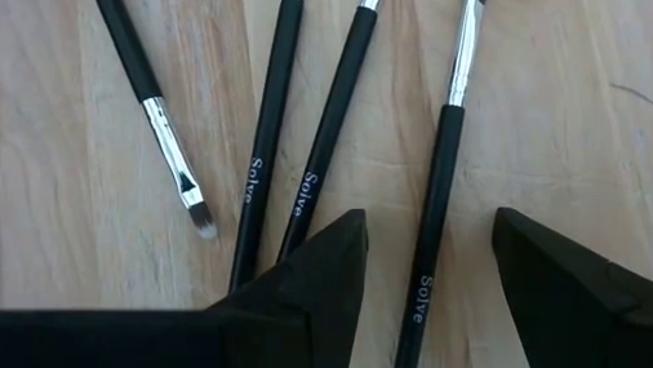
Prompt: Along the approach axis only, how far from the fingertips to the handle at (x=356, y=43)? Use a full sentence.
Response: Ignoring sideways offset, the handle at (x=356, y=43) is ahead of the fingertips along the gripper's pointing direction by 1.9 cm.

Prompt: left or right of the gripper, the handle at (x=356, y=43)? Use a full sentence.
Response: The lateral correction needed for the handle at (x=356, y=43) is to the left.

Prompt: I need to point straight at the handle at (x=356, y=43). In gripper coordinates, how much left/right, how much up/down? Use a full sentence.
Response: Aligning the claw with the handle at (x=356, y=43) in the gripper frame takes 1.8 cm to the left and 4.4 cm up.

